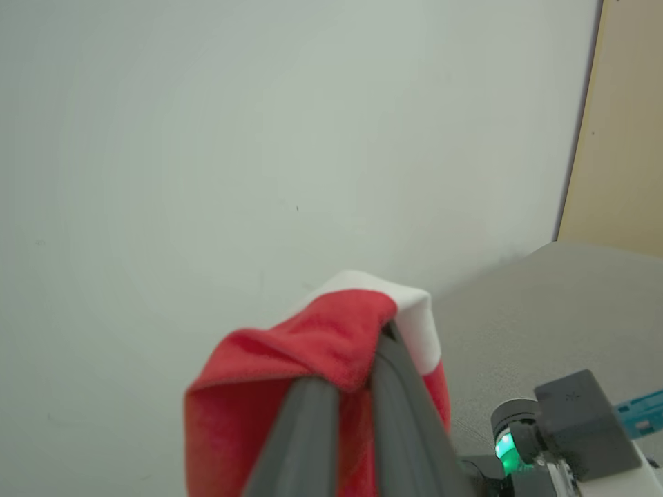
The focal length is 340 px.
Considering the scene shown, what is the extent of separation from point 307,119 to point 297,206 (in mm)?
149

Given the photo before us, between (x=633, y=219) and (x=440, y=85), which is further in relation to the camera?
(x=633, y=219)

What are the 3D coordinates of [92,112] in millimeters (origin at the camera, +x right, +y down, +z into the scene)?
(-283, -162, 406)

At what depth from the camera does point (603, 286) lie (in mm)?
805

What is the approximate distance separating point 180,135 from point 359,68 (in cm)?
35.3

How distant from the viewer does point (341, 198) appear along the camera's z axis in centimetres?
67.7

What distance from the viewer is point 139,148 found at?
0.445m

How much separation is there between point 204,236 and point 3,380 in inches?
11.77

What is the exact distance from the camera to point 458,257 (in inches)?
39.82

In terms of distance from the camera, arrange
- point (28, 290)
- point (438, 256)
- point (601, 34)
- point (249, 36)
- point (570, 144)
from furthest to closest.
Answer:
point (570, 144) > point (601, 34) > point (438, 256) > point (249, 36) > point (28, 290)

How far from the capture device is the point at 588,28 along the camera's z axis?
123.7 centimetres

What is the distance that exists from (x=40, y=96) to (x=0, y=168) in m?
0.090

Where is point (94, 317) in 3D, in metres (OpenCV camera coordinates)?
(-0.315, 0.093, 0.449)

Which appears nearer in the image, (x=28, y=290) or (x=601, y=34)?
(x=28, y=290)

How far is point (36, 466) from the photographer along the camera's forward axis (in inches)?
17.07

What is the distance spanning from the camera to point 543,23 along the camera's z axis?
100.1 cm

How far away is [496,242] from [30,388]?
1215mm

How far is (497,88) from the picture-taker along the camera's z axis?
0.926 m

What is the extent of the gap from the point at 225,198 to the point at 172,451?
43.6 cm

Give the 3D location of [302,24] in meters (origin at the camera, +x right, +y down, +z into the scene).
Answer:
(-0.045, -0.357, 0.545)

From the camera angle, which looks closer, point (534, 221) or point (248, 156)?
point (248, 156)

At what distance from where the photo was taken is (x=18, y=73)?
14.09 inches

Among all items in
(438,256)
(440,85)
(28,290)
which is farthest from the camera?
(438,256)
